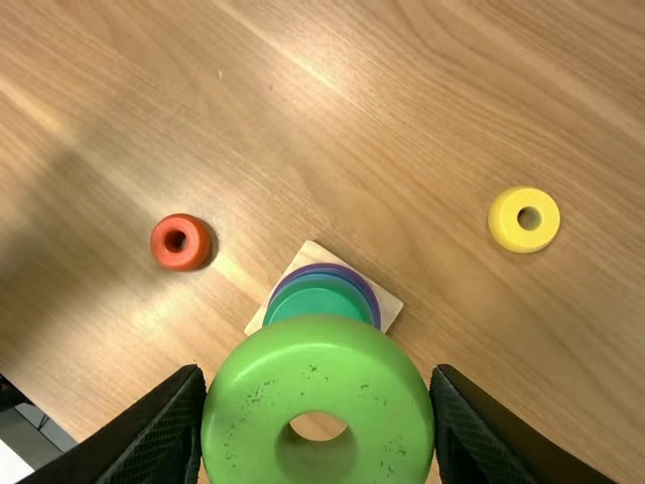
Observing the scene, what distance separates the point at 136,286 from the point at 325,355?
0.888ft

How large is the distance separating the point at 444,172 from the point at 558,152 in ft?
0.29

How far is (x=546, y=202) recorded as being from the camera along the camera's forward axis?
276 mm

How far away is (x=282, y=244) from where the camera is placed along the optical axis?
0.999 feet

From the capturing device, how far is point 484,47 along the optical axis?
30.3cm

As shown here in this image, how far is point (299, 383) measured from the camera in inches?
3.15

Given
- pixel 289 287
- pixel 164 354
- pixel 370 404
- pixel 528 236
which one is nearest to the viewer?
pixel 370 404

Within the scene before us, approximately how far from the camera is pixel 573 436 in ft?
0.94

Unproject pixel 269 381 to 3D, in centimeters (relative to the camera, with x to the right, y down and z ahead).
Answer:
(-1.0, 2.8, 8.0)

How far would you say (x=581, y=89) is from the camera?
29.8 centimetres

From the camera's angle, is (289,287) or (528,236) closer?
(289,287)

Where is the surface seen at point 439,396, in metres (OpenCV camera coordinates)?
(0.028, 0.034, 0.087)

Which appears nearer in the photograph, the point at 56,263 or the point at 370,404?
the point at 370,404

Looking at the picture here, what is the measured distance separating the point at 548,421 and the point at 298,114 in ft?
0.99

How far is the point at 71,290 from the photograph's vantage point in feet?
1.02

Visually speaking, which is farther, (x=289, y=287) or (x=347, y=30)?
(x=347, y=30)

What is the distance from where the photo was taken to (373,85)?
0.31 metres

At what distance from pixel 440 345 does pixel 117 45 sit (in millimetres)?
353

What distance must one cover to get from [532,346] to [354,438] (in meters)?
0.26

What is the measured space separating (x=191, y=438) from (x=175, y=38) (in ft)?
1.07

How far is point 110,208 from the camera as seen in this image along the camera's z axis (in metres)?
0.31

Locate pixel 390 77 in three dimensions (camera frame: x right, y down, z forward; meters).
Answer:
(0.059, -0.131, 0.306)

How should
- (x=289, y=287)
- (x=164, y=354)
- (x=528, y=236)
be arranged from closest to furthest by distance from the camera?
(x=289, y=287)
(x=528, y=236)
(x=164, y=354)
